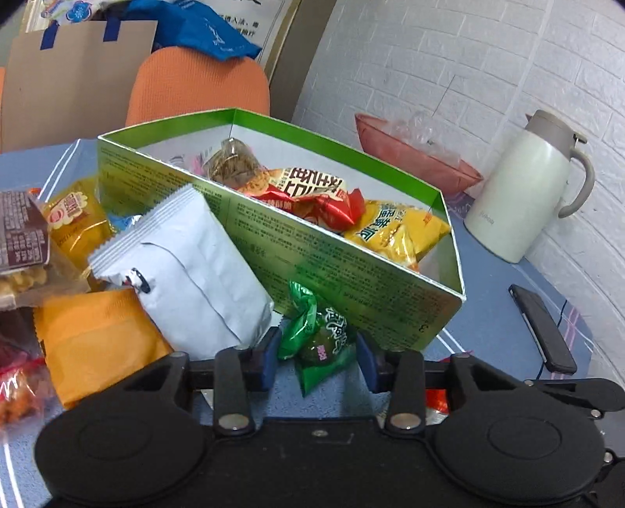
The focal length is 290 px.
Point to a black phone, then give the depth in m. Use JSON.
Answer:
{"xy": [543, 328], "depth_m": 0.267}

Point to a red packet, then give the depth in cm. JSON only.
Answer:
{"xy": [312, 195], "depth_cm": 17.2}

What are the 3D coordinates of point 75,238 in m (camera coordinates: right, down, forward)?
(-0.132, -0.016, 0.114)

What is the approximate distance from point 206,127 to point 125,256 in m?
0.25

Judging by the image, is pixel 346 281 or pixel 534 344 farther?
pixel 534 344

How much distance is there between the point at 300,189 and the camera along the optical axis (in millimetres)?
179

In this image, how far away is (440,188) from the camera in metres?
0.42

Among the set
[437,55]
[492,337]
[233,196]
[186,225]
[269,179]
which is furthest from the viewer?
[437,55]

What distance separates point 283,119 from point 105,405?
1136 millimetres

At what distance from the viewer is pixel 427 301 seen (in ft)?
0.47

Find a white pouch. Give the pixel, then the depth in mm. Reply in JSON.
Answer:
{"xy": [195, 273], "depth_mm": 114}

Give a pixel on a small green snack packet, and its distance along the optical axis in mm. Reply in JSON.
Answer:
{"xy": [318, 335], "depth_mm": 137}

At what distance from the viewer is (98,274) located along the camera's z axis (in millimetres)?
83

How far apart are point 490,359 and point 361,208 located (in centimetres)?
16.8

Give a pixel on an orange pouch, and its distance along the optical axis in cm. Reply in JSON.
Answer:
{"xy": [97, 340], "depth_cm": 9.2}

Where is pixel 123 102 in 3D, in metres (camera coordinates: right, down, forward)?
(-0.476, -0.399, 0.493)

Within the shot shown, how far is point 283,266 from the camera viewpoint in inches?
6.26

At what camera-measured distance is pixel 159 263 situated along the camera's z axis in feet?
0.33

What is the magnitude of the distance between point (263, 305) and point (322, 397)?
0.06 meters

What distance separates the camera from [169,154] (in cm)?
24.3

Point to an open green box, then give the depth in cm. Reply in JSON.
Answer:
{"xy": [351, 281], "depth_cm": 15.0}

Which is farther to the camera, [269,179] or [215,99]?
[215,99]

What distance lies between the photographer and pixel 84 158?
0.24m
